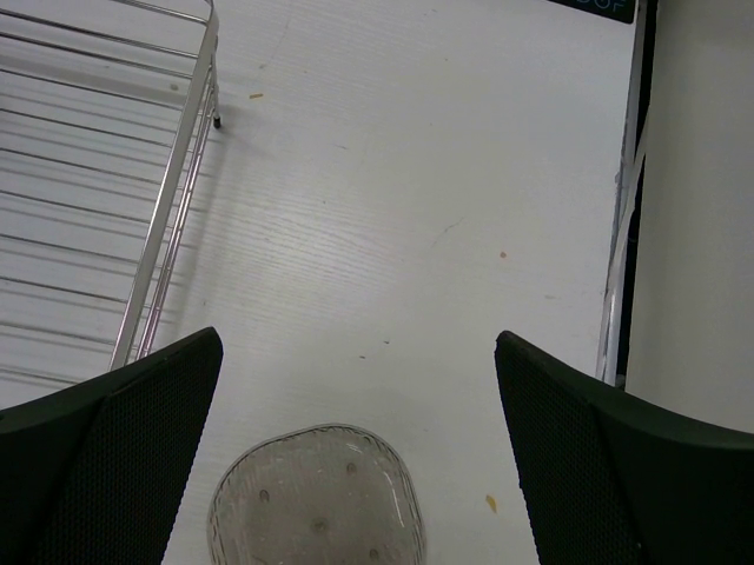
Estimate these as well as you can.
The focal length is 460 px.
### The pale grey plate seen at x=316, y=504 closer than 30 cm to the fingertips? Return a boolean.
True

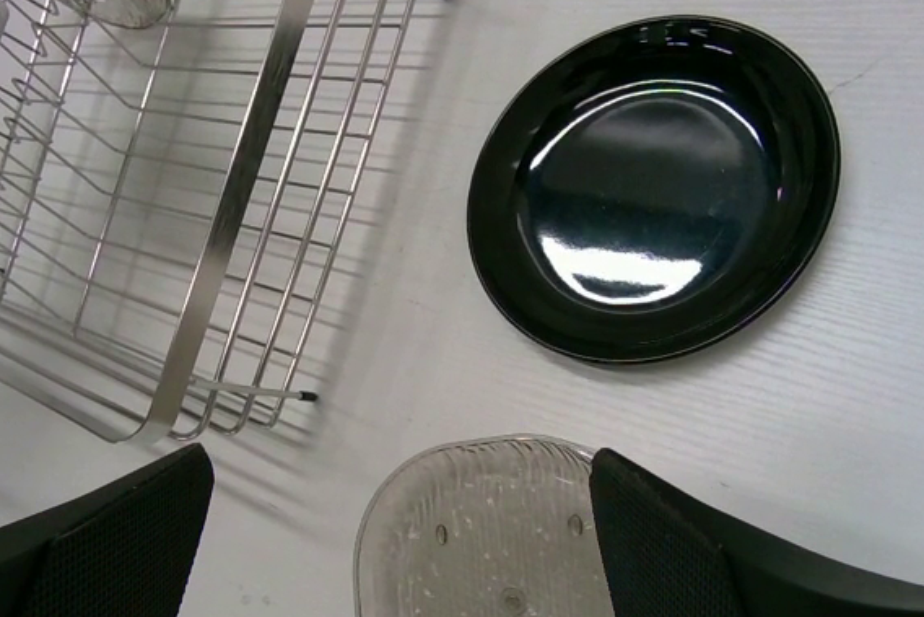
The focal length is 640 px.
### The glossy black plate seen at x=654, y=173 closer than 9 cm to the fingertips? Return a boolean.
False

